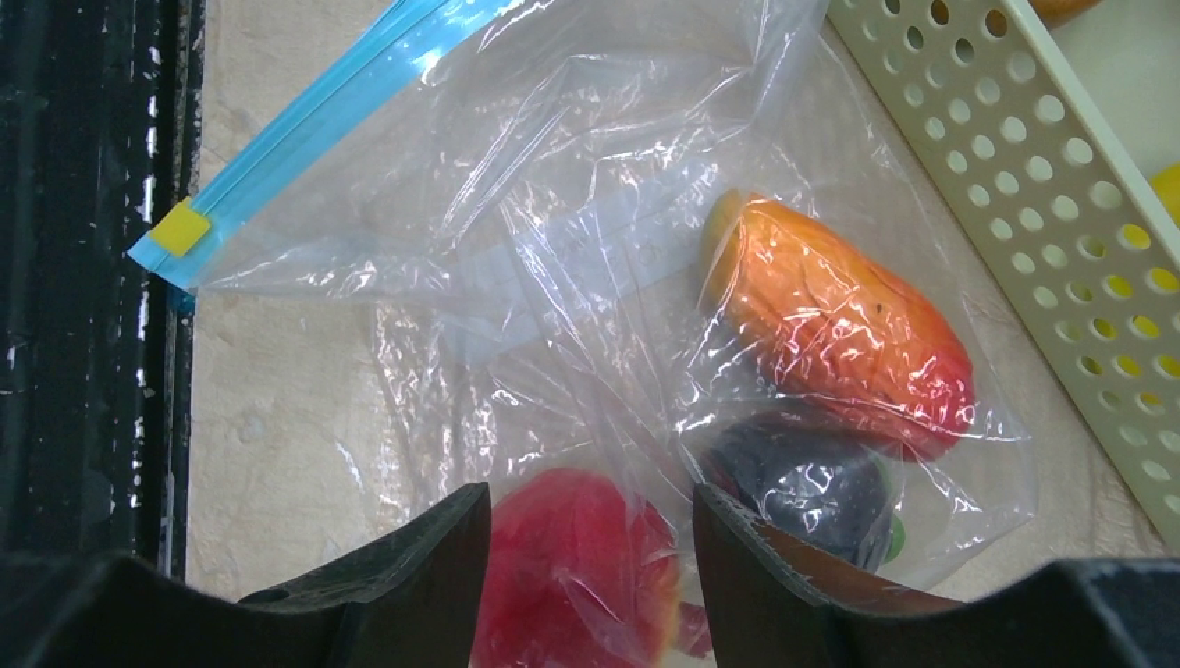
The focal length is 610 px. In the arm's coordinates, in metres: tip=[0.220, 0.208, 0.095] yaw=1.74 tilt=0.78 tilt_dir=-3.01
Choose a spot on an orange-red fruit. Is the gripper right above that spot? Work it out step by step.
Orange-red fruit: at (853, 344)
Where the gripper would land: (587, 463)
Offset right in the picture ≈ 0.085 m
Offset up in the picture ≈ 0.037 m
Picture right, in the arm's axes = (cos(yaw), sin(yaw)) = (cos(1.74), sin(1.74)) = (-0.168, 0.986)
Picture up, in the arm's axes = (-sin(yaw), cos(yaw)) = (-0.986, -0.168)
Move = offset right × picture right + offset up × picture up = 0.085 × (-0.168, 0.986) + 0.037 × (-0.986, -0.168) = (-0.051, 0.078) m
Goal = tip + move = (0.220, 0.208) + (-0.051, 0.078) = (0.169, 0.286) m
Length of the move = √((-0.051)² + 0.078²) = 0.093 m
Lined up (within 0.02 m)? 0.093 ≥ 0.02, so no
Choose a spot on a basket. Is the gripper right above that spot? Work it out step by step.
Basket: at (1067, 223)
Where the gripper would land: (587, 463)
Offset right in the picture ≈ 0.154 m
Offset up in the picture ≈ 0.075 m
Picture right, in the arm's axes = (cos(yaw), sin(yaw)) = (cos(1.74), sin(1.74)) = (-0.168, 0.986)
Picture up, in the arm's axes = (-sin(yaw), cos(yaw)) = (-0.986, -0.168)
Move = offset right × picture right + offset up × picture up = 0.154 × (-0.168, 0.986) + 0.075 × (-0.986, -0.168) = (-0.100, 0.139) m
Goal = tip + move = (0.220, 0.208) + (-0.100, 0.139) = (0.120, 0.347) m
Length of the move = √((-0.100)² + 0.139²) = 0.171 m
Lined up (within 0.02 m)? 0.171 ≥ 0.02, so no
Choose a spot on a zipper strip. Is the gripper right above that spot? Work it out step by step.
Zipper strip: at (419, 28)
Where the gripper would land: (587, 463)
Offset right in the picture ≈ -0.042 m
Offset up in the picture ≈ 0.116 m
Picture right, in the arm's axes = (cos(yaw), sin(yaw)) = (cos(1.74), sin(1.74)) = (-0.168, 0.986)
Picture up, in the arm's axes = (-sin(yaw), cos(yaw)) = (-0.986, -0.168)
Move = offset right × picture right + offset up × picture up = -0.042 × (-0.168, 0.986) + 0.116 × (-0.986, -0.168) = (-0.107, -0.061) m
Goal = tip + move = (0.220, 0.208) + (-0.107, -0.061) = (0.113, 0.147) m
Length of the move = √((-0.107)² + (-0.061)²) = 0.123 m
Lined up (within 0.02 m)? 0.123 ≥ 0.02, so no
